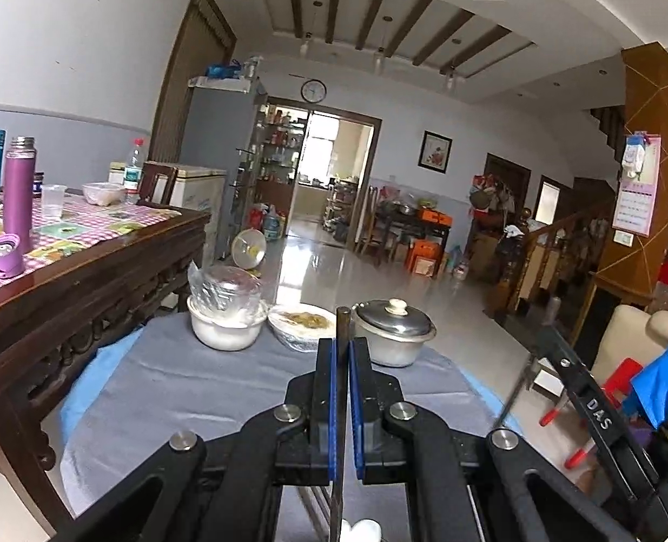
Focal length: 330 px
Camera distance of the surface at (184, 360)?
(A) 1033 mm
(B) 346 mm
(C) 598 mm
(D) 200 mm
(C) 598 mm
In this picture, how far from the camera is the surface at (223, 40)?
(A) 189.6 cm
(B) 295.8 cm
(B) 295.8 cm
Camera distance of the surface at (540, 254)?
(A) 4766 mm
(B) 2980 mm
(B) 2980 mm
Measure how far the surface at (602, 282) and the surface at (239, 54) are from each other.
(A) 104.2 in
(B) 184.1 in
(B) 184.1 in
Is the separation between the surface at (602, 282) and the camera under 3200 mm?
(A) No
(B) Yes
(B) Yes
